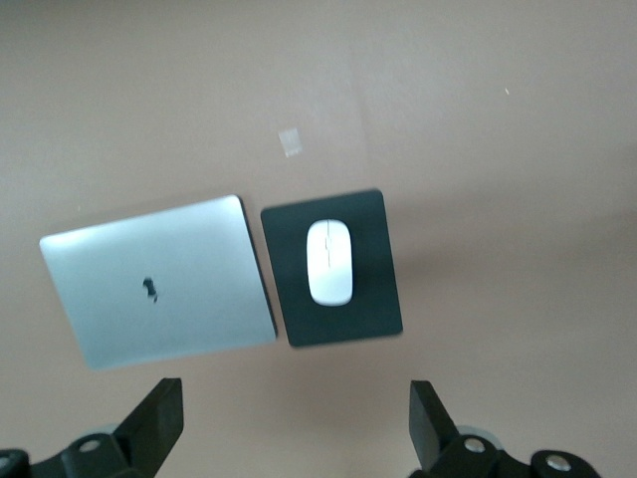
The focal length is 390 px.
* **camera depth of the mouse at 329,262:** 0.506 meters
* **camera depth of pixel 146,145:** 0.505 meters
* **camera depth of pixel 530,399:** 0.543 meters
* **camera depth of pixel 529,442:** 0.560 meters
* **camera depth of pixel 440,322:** 0.527 meters
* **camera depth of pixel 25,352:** 0.605 meters
